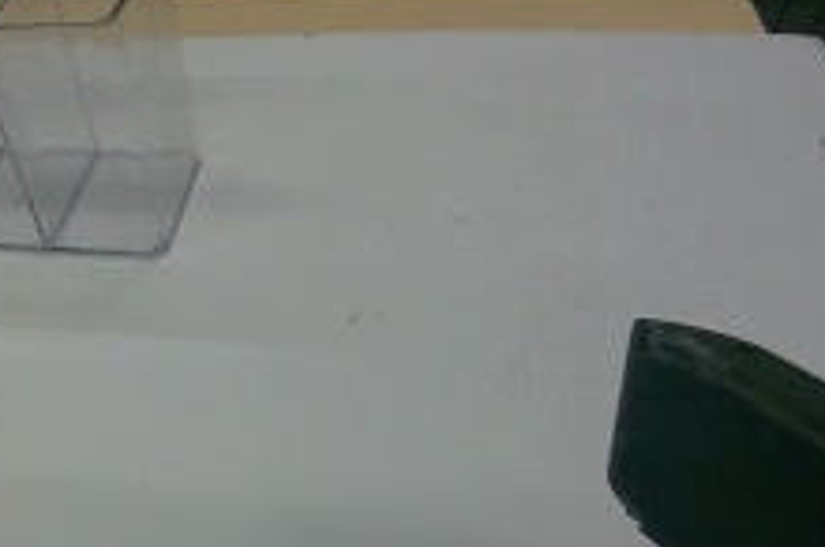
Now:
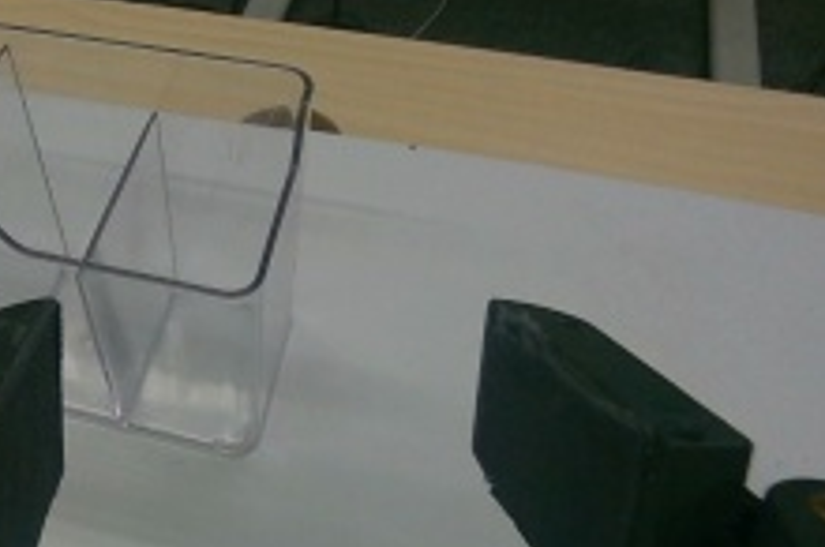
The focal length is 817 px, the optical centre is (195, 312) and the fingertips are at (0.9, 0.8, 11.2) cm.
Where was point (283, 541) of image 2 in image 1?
[193, 314]
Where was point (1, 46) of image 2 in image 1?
out of view
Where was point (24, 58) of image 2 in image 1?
out of view
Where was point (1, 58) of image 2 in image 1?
out of view
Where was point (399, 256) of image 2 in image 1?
[300, 108]
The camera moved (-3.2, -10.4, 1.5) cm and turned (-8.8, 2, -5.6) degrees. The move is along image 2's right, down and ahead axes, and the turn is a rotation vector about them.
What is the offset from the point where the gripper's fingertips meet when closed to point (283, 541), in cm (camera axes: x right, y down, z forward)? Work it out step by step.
Match in image 1: (193, 314)
Lens distortion: small
Without the rotation = (193, 314) rotated by (8.8, -2, 5.6) degrees = (170, 186)
Parallax in y = 186 − 541 = -355 px
Pixels from centre = 186 − 312 = -126 px
Depth = (focal length × move down − pixels from centre × move ahead) / parallax = (817 × (-10.4) − (-126) × 1.5) / (-355) = (-8496.8 − (-189)) / (-355) = -8307.8 / (-355) = 23.4 cm
Right of the camera = (x − centre x) × depth / focal length = (283 − 195) × 23.4 / 817 = 2.5 cm
Down from the camera = (y − centre y) × depth / focal length = (541 − 312) × 23.4 / 817 = 6.6 cm
From the fingertips = (right, down, depth) − fingertips = (2.5, 6.6, 23.4) − (0.9, 0.8, 11.2) = (1.6, 5.8, 12.2) cm
Between the fingers? no
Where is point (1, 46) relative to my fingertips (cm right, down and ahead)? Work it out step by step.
Match in image 1: out of view, so can't triangulate
Depth ≈ 21.9 cm
Right of the camera = (x − centre x) × depth / focal length = (1 − 195) × 21.9 / 817 = -5.2 cm
Down from the camera = (y − centre y) × depth / focal length = (46 − 312) × 21.9 / 817 = -7.1 cm
From the fingertips = (right, down, depth) − fingertips = (-5.2, -7.1, 21.9) − (0.9, 0.8, 11.2) = (-6.1, -7.9, 10.7) cm
Between the fingers? no
